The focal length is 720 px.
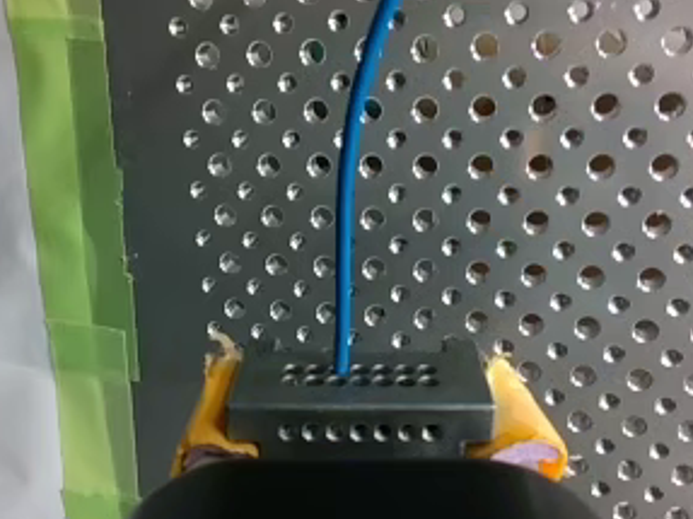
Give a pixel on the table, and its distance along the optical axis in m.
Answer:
(619,218), 0.256 m

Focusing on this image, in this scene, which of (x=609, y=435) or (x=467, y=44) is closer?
(x=467, y=44)

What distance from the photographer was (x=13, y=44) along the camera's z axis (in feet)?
0.94

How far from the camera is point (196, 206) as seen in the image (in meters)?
0.29

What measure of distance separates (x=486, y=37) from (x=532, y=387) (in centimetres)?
13.3

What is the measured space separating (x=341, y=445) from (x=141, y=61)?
0.682 ft

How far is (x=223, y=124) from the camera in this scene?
27.6 cm

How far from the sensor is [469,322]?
0.28 metres

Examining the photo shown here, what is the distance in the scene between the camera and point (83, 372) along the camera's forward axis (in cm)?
33.1

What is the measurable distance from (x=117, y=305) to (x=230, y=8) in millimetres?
134

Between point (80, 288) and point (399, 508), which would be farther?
point (80, 288)

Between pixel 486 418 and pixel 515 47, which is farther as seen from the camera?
pixel 515 47

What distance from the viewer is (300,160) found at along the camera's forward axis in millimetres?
274

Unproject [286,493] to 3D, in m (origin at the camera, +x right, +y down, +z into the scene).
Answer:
(-0.007, 0.026, 0.079)

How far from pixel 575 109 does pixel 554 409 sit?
4.56 inches

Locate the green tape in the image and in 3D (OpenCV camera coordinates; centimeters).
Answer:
[76,254], at (-11.5, -0.2, 31.1)

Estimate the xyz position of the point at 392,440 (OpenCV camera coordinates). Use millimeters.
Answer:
(7, 28, 111)

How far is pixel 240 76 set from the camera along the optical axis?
0.27 m

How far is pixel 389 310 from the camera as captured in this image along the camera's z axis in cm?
28.6
